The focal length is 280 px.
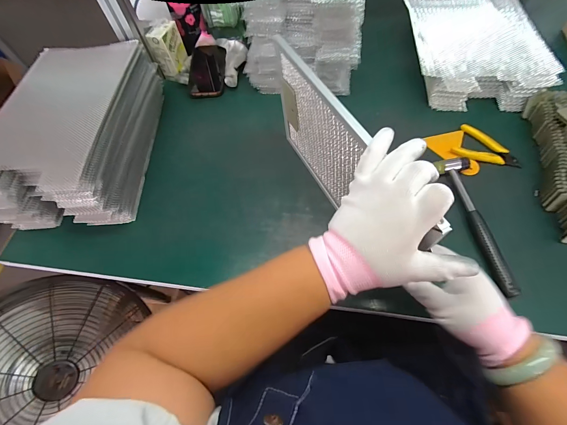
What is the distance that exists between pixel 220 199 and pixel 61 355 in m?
0.554

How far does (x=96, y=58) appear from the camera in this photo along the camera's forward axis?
68.4 cm

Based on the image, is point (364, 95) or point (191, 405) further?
point (364, 95)

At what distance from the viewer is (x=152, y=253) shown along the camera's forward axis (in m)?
0.467

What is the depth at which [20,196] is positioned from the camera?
45.9cm

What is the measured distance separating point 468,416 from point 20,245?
31.31 inches

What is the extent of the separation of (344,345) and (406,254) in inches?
10.02

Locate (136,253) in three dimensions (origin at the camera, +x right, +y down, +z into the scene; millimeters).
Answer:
(-253, 70, 478)

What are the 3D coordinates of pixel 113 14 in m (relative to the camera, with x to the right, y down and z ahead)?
(-0.333, -0.388, 0.546)

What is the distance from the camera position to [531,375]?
0.864 ft

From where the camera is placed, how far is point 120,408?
0.552 feet

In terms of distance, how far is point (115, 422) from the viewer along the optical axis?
0.161 meters

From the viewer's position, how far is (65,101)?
2.080 feet

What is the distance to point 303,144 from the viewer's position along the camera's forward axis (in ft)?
1.673

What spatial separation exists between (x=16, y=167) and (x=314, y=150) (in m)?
0.489

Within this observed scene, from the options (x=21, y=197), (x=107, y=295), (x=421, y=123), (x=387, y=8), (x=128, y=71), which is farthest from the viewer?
(x=107, y=295)

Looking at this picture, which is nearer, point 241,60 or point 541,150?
point 541,150

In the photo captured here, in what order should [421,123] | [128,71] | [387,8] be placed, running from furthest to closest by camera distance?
[387,8] → [421,123] → [128,71]

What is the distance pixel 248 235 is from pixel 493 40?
0.632 meters

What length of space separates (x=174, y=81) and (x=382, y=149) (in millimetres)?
589

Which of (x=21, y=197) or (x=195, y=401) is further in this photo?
(x=21, y=197)

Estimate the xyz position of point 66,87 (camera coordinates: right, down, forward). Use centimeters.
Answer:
(-49.7, -28.7, 63.9)

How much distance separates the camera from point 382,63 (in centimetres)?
62.6
